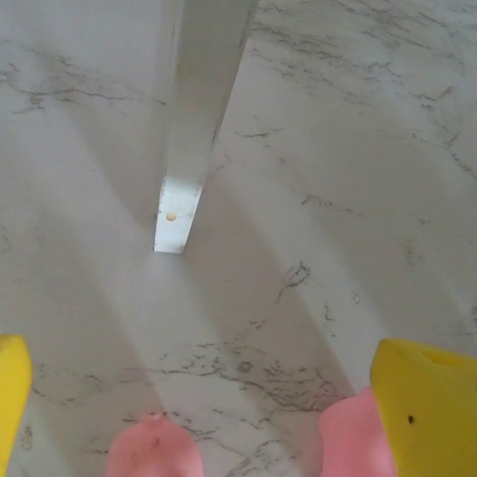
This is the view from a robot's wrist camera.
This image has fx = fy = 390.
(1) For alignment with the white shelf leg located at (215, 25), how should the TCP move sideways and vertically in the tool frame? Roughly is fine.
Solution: Right 2 millimeters, up 72 millimeters
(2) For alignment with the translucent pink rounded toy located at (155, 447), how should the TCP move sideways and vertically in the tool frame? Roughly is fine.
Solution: Left 13 millimeters, down 34 millimeters
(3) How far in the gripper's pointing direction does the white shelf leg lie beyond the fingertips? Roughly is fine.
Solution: ~6 millimeters
